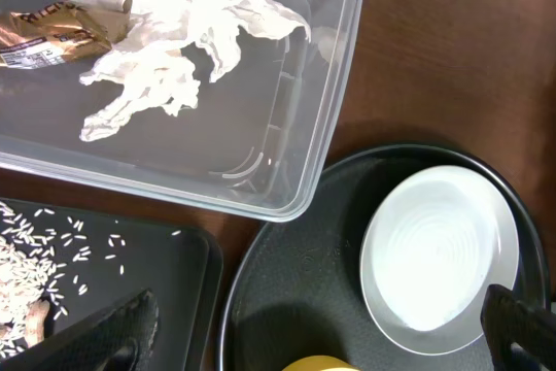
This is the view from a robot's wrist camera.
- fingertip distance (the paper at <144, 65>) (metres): 0.214
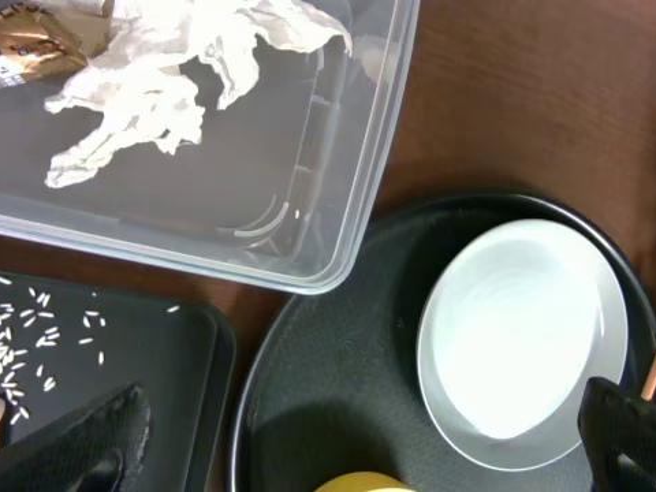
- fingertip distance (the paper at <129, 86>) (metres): 0.215
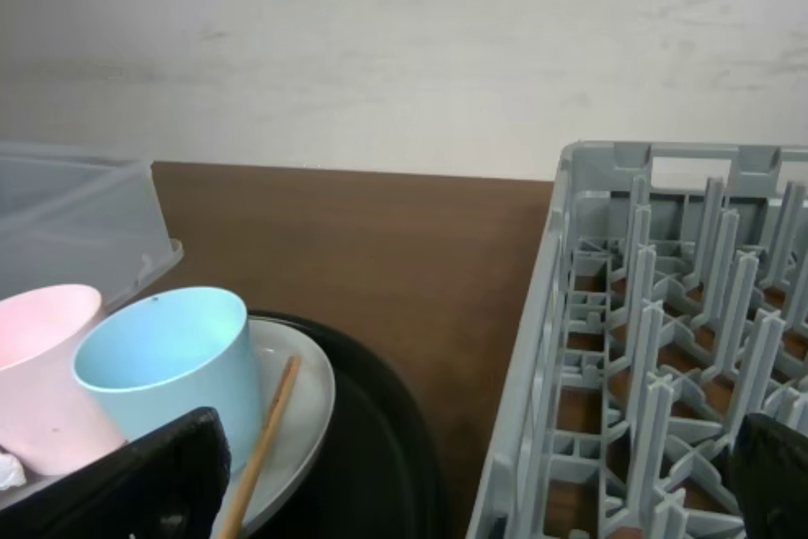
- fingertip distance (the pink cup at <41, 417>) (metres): 0.271
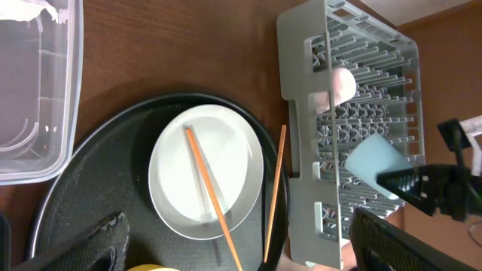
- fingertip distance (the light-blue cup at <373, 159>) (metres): 0.330
